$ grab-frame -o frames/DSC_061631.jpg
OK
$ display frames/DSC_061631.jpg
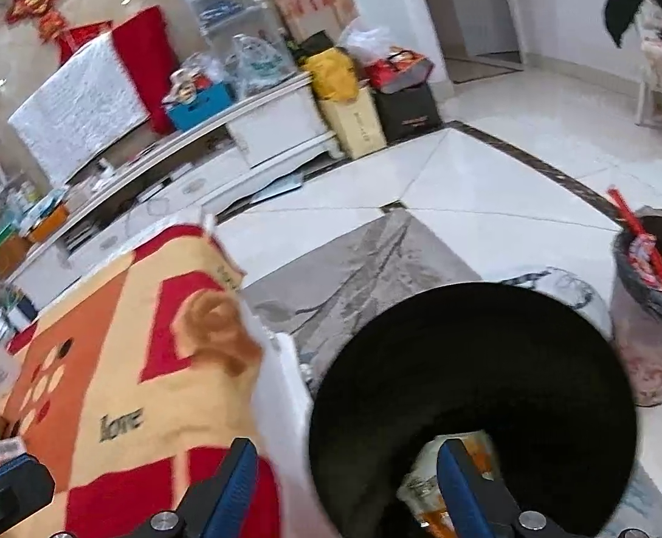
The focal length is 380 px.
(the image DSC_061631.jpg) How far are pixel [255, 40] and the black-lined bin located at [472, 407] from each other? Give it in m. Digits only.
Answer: 1.678
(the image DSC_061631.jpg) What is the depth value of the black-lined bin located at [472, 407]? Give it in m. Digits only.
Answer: 0.285
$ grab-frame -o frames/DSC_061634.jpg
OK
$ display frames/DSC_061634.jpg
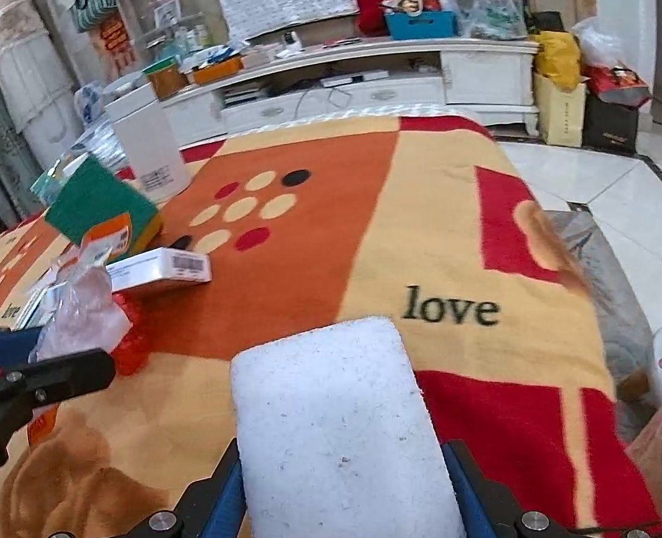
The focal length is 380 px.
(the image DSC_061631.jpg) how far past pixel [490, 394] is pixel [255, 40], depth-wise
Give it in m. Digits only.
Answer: 1.147
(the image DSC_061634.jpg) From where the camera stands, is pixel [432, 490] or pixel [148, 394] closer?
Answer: pixel [432, 490]
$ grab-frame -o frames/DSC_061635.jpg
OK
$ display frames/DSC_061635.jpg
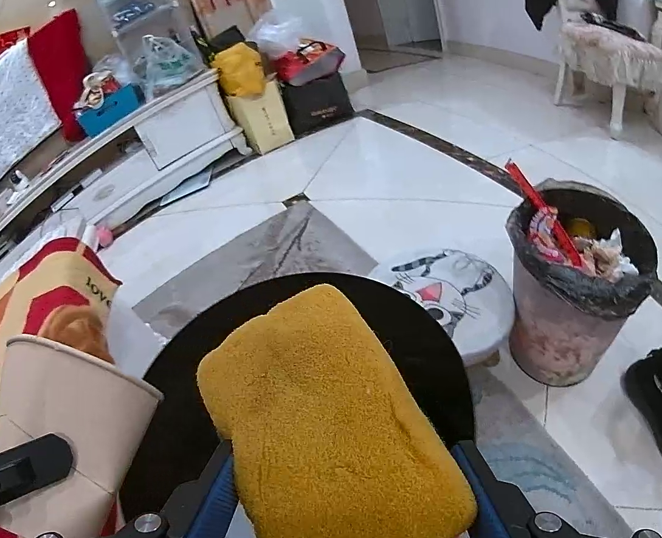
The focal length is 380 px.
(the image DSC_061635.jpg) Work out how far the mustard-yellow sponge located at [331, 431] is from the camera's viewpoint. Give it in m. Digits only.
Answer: 0.096
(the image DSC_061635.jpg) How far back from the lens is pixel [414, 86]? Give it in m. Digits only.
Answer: 2.098
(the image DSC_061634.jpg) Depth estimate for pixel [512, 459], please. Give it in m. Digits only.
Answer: 0.132
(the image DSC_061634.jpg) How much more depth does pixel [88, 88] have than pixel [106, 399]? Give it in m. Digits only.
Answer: 1.635
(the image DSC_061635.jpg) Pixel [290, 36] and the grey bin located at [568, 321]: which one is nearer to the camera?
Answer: grey bin located at [568, 321]
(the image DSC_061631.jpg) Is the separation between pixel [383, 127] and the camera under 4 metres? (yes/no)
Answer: yes
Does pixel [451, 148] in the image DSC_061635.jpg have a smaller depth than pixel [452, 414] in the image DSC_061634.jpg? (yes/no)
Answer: no
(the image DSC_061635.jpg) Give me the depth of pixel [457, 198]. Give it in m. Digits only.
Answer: 1.091
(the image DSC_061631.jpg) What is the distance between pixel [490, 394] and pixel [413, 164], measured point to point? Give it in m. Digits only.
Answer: 1.398
